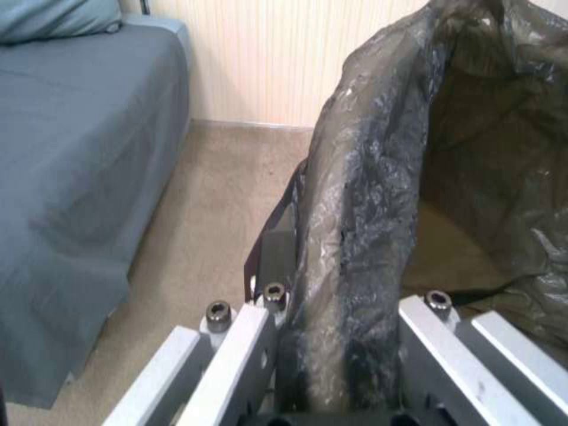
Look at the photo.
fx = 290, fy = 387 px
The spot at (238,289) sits 69.5 cm from the camera.
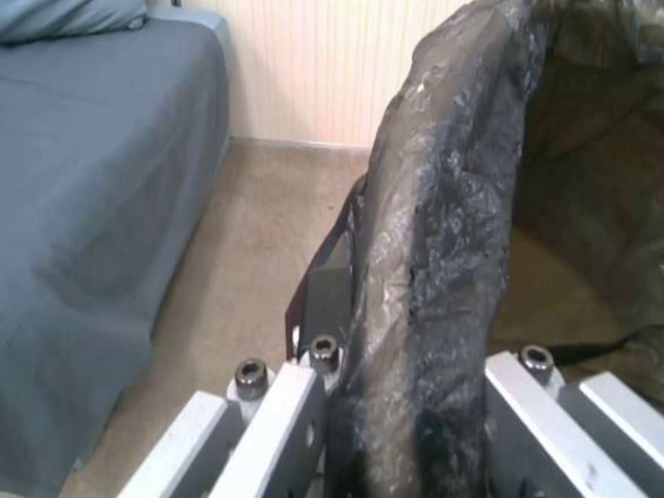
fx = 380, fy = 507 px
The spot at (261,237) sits 90.0 cm from the camera.
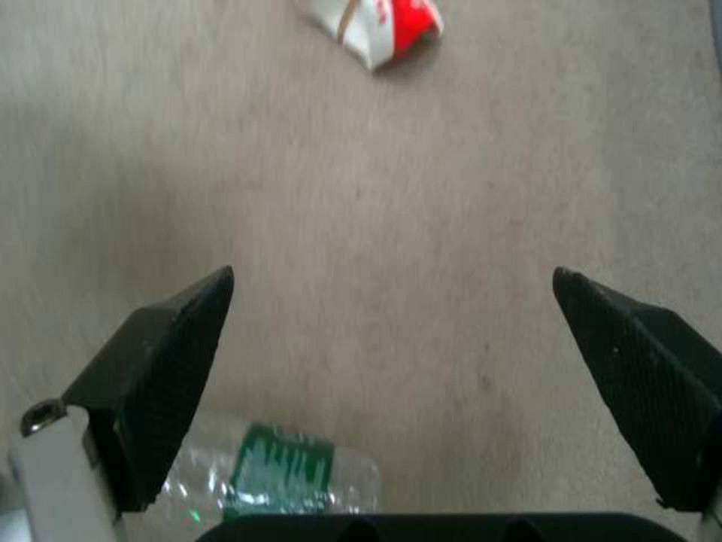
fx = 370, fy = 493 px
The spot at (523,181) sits 32.1 cm from the camera.
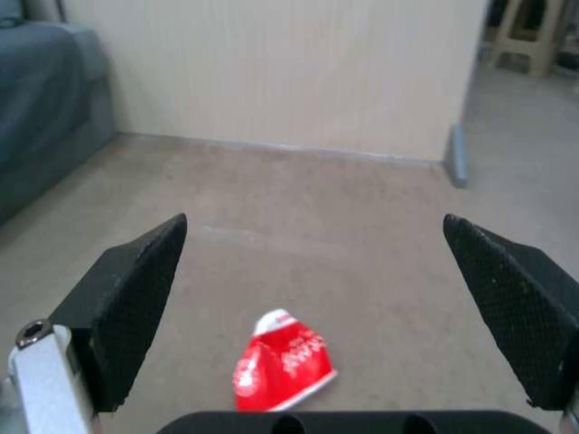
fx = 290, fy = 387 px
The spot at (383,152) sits 108.5 cm from the camera.
